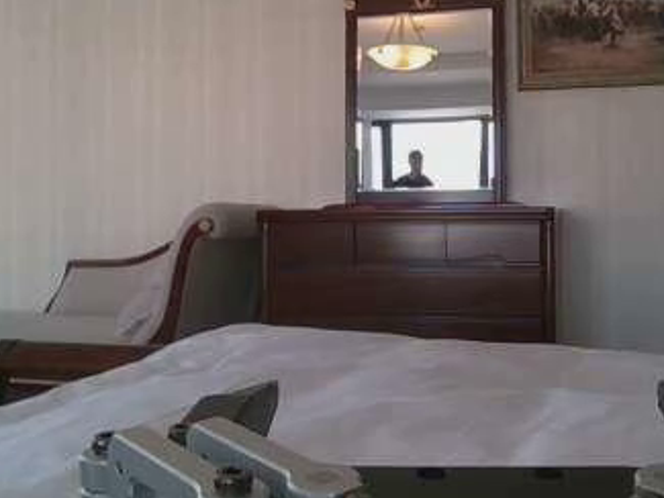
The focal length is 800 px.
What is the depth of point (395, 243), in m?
3.01
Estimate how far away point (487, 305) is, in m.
2.94
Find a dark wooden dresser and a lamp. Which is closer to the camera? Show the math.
Dark wooden dresser: at (438, 270), depth ≈ 297.5 cm
Lamp: at (403, 54), depth ≈ 345.3 cm
Compare the depths: 297.5 < 345.3
Closer to the camera: dark wooden dresser
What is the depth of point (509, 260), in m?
2.92
